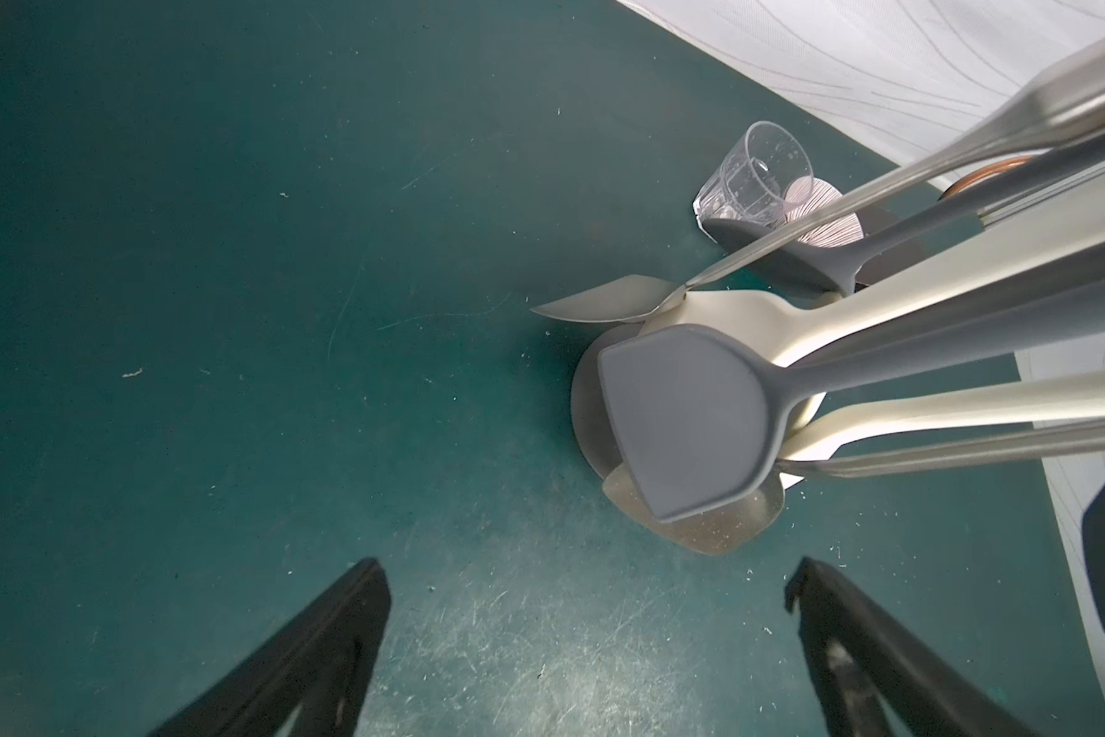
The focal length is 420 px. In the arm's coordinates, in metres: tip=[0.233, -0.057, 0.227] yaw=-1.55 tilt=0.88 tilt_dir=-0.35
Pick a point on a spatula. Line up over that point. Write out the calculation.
Spatula: at (1084, 81)
Going straight down, the gripper lands at: (460, 531)
Offset right in the picture: about 0.103 m
Offset up in the picture: about 0.111 m
Picture right, in the arm's axes = (cos(yaw), sin(yaw)) = (cos(-1.55), sin(-1.55)) = (0.021, -1.000)
Picture up, in the arm's axes = (-sin(yaw), cos(yaw)) = (1.000, 0.021)
Move = offset right * picture right + offset up * picture up = 0.103 * (0.021, -1.000) + 0.111 * (1.000, 0.021) = (0.113, -0.101) m
New position = tip + move = (0.233, -0.057) + (0.113, -0.101) = (0.346, -0.158) m
Distance to move = sqrt(0.113^2 + (-0.101)^2) = 0.152 m
Lined up to begin with (within 0.02 m)? 0.152 >= 0.02, so no
